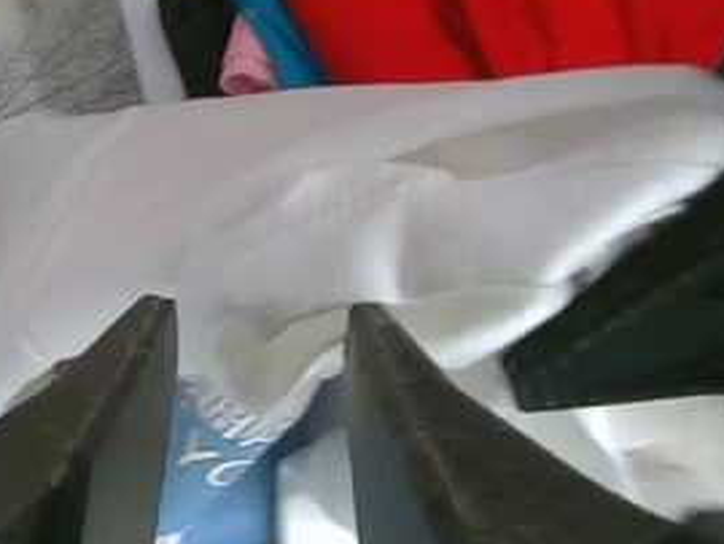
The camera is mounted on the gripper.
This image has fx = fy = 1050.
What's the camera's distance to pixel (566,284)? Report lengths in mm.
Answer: 149mm
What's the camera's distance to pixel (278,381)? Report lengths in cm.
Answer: 16.9cm
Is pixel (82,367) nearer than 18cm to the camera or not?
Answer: yep
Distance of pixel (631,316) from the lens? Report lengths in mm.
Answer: 147mm
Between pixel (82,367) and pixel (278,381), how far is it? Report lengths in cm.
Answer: 6.0cm
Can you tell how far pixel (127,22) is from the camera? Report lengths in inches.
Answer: 13.6in
